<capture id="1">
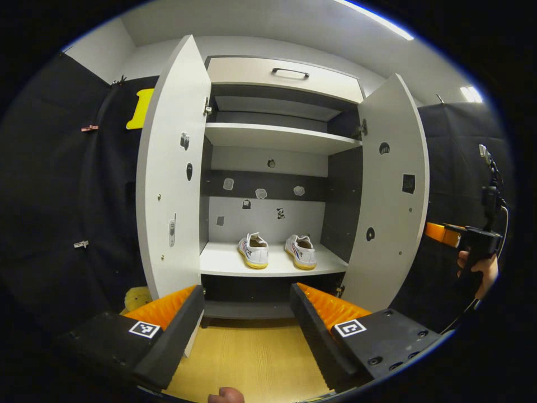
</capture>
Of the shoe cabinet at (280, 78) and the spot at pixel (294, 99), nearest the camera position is the shoe cabinet at (280, 78).
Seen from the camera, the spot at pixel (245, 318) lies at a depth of 452 millimeters.
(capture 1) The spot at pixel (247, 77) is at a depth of 417 millimeters.
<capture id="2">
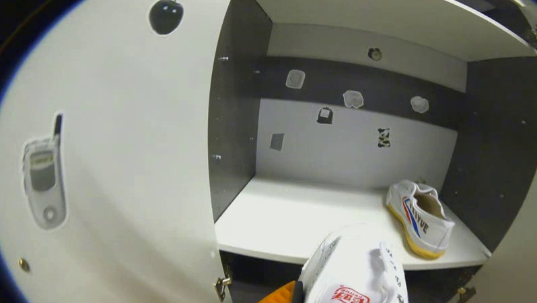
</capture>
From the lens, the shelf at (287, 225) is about 323 millimeters away.
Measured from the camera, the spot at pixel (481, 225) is 231 millimeters away.
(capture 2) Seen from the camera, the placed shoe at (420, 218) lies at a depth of 247 millimeters.
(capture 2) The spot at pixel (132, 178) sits 130 millimeters from the camera.
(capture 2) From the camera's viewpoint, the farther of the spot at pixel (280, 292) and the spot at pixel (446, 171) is the spot at pixel (446, 171).
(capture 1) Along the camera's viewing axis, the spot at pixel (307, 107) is 585 millimeters out.
